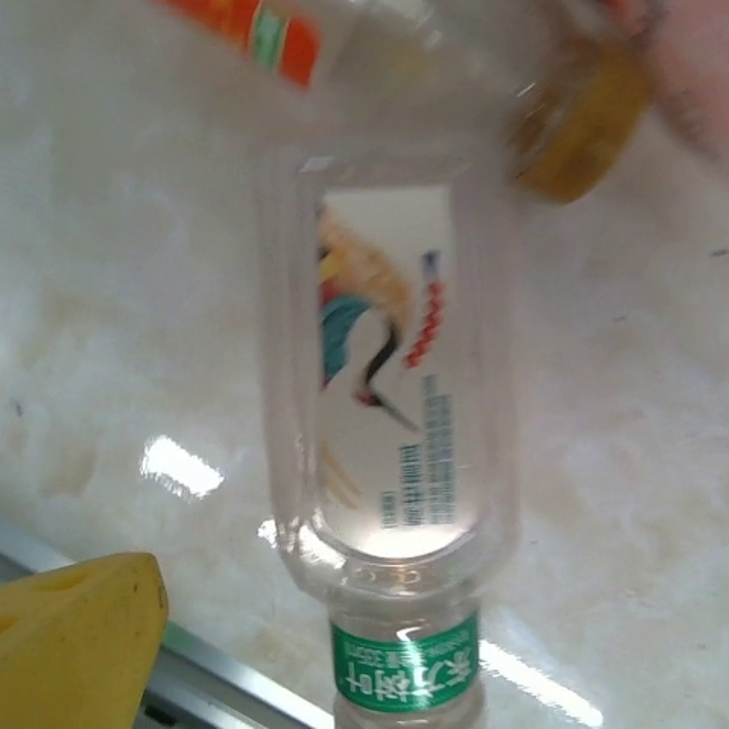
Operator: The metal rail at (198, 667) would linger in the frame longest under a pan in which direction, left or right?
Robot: Left.
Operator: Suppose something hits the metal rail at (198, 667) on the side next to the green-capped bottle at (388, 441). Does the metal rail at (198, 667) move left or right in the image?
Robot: Left.
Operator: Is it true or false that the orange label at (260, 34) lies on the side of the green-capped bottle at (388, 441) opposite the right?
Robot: True.
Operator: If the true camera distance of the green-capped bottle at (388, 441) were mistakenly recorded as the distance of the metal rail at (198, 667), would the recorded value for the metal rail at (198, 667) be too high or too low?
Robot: Too low.
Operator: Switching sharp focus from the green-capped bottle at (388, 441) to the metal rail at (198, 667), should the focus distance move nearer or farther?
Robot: Farther.
